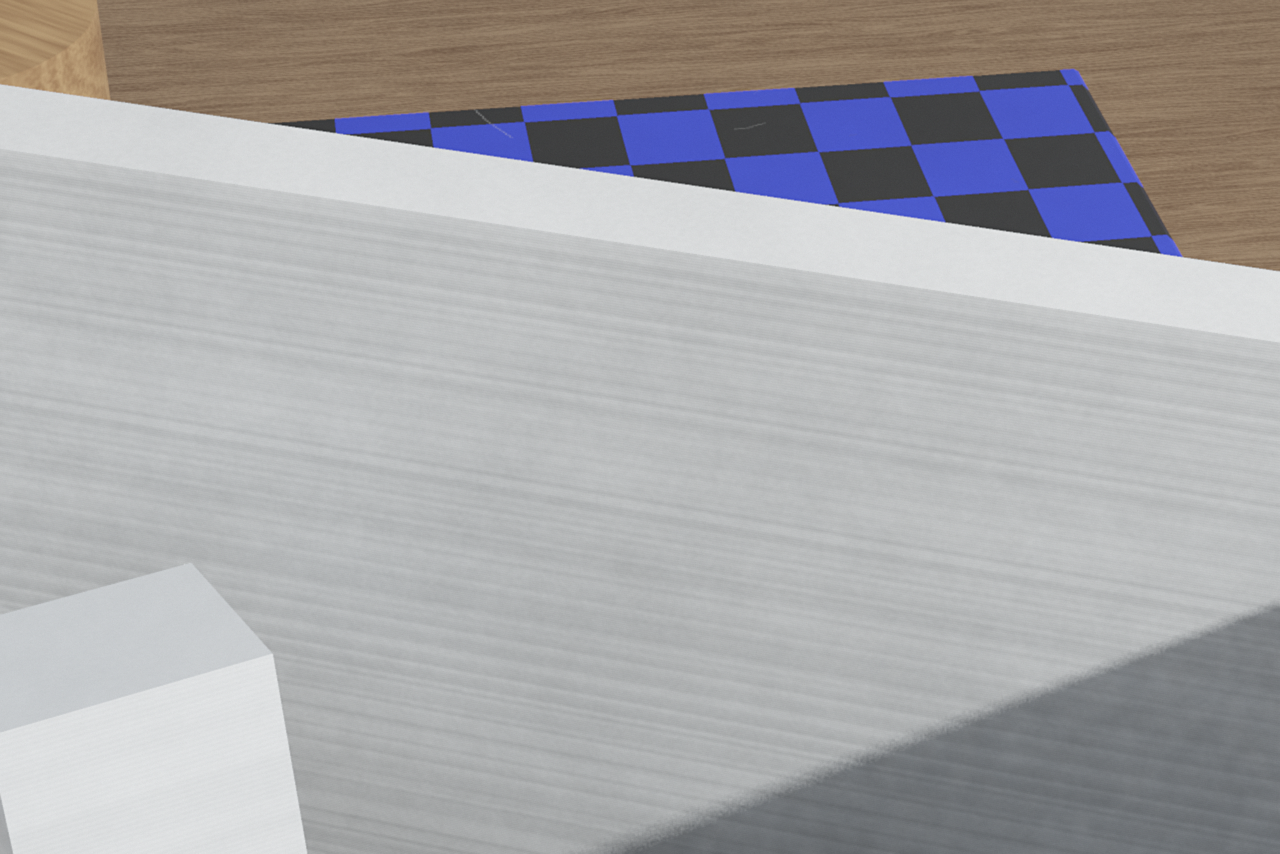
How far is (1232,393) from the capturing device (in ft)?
0.871

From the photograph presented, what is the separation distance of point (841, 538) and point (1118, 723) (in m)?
0.041

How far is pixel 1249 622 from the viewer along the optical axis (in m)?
0.284

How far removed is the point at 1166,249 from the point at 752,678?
29.9 cm

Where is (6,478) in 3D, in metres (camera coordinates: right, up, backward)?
(-0.081, -0.007, -0.320)

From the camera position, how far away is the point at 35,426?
0.313 m

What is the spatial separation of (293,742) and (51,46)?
20.5cm

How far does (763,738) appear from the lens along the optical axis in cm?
31.4

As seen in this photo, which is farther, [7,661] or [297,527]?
[297,527]

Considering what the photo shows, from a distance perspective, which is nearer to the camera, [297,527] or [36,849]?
[36,849]

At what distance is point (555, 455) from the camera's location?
0.966 feet

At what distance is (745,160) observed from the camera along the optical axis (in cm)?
60.6

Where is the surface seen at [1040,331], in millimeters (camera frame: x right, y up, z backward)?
(43, 10, -267)

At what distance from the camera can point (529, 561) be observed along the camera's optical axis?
306 millimetres

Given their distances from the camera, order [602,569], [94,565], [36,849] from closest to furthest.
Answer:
1. [36,849]
2. [602,569]
3. [94,565]

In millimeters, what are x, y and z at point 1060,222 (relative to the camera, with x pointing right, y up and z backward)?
(98, 48, -586)

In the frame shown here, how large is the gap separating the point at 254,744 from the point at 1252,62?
6.918ft

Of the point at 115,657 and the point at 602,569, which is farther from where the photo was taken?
the point at 602,569

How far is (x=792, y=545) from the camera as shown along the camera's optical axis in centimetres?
29.4

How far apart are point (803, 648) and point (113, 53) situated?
204.9 cm

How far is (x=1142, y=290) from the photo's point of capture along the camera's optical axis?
0.268 metres

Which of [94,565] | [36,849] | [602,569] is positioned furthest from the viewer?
[94,565]

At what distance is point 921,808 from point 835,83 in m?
1.953
